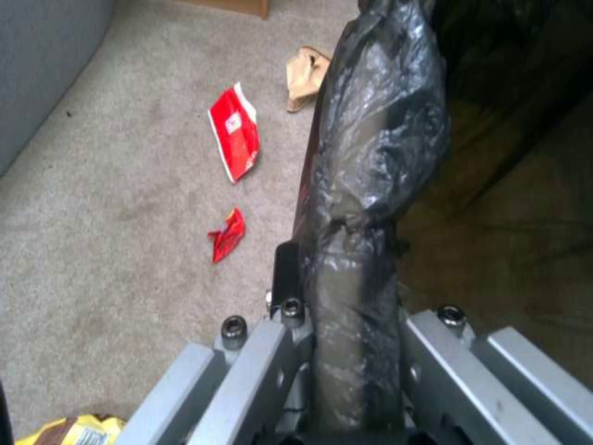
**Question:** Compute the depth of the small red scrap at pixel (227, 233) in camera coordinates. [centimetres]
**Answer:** 49.1 cm

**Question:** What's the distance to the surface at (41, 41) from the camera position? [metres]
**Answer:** 0.523 m

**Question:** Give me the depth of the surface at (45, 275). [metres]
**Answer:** 0.414 m

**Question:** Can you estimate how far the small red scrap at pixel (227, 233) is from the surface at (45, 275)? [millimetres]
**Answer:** 253 mm

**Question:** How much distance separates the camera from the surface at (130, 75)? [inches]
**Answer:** 25.8 in

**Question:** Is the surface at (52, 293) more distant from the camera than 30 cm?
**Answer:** Yes

